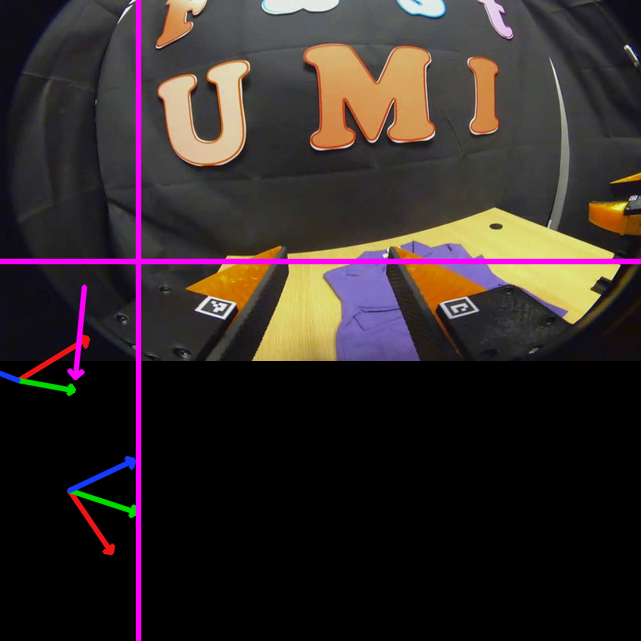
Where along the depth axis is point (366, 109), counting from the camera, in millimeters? 585 mm.
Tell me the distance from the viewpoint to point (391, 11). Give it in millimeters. 486 mm.
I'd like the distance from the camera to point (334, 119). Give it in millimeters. 598 mm.
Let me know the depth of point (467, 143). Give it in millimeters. 667 mm.
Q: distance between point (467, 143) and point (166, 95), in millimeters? 1066 mm.
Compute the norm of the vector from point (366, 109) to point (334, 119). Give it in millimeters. 98 mm.
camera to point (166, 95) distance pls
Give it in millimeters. 551 mm.
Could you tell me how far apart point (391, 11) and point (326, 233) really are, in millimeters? 889 mm.
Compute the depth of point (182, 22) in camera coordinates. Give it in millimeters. 465 mm.
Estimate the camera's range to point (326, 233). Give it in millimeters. 752 mm.
